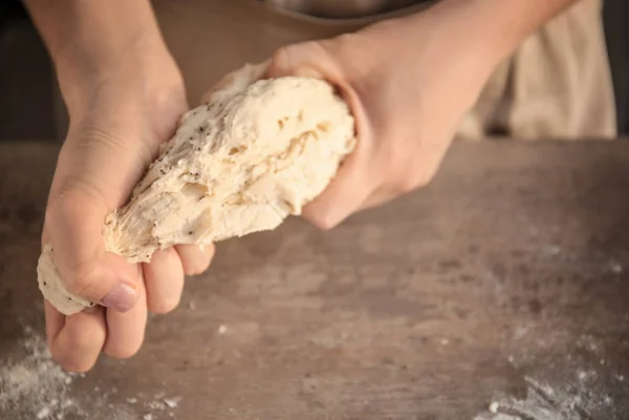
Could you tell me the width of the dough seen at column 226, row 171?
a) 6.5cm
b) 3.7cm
a)
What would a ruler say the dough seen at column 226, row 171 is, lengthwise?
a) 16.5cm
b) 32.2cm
a)
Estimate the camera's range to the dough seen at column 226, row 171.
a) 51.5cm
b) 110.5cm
a)
